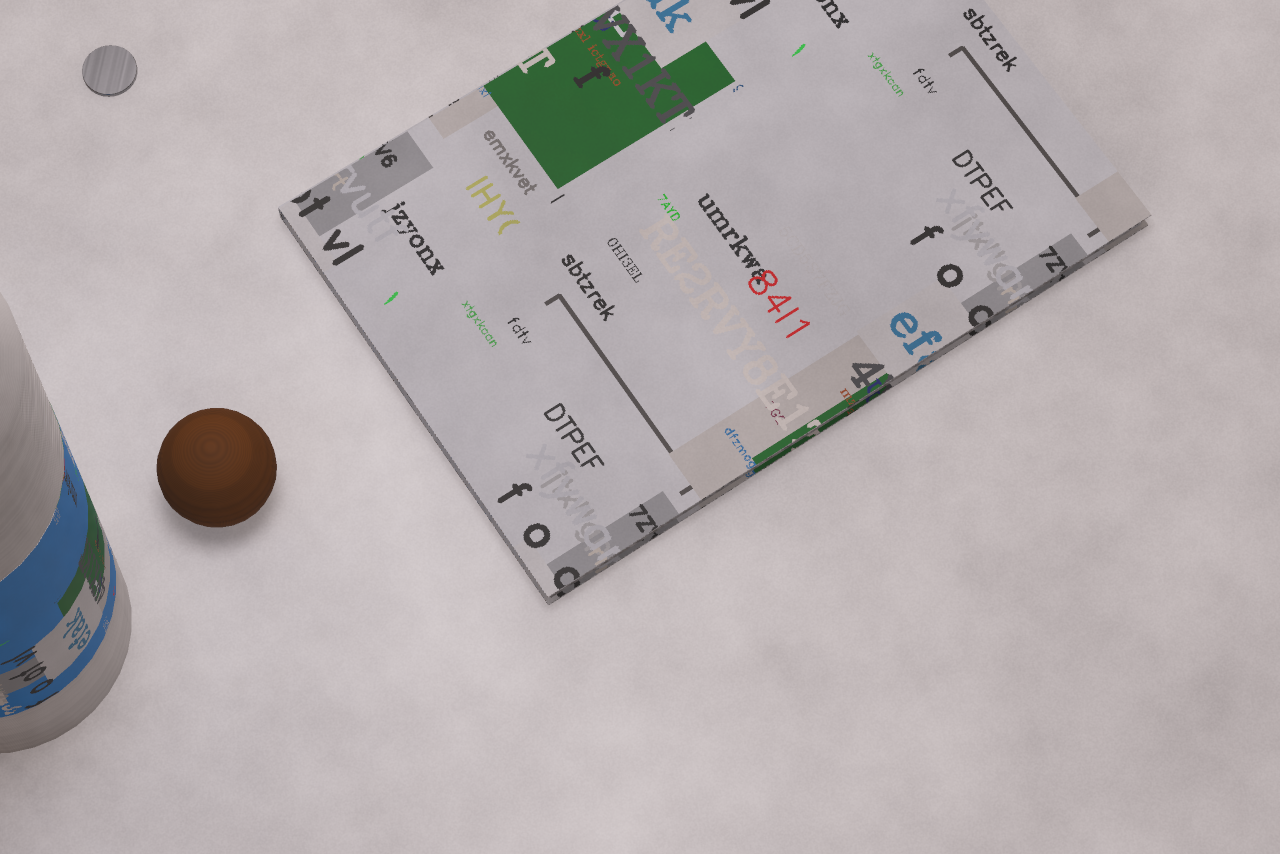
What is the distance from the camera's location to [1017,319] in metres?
1.278

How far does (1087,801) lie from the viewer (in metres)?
1.219

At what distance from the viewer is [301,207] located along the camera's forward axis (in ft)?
4.208

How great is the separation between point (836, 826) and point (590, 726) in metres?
0.087

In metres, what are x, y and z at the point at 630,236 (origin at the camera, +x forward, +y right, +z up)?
(1.279, -0.003, 0.065)

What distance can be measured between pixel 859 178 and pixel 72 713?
1.066ft

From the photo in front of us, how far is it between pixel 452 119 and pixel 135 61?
0.116 metres

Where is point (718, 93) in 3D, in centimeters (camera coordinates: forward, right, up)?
(129.8, 2.7, 11.6)

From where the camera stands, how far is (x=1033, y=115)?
1.295 metres

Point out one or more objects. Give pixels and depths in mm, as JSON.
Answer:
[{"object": "ball", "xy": [216, 467], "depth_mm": 1219}]

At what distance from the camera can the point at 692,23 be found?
1307 millimetres

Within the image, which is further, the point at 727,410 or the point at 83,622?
the point at 727,410

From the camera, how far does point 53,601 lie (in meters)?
1.129

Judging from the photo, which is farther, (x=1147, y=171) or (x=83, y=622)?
(x=1147, y=171)

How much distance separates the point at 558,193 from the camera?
1284mm

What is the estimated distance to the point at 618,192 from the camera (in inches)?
50.57

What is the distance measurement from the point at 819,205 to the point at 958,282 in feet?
0.181

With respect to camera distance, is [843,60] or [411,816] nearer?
[411,816]
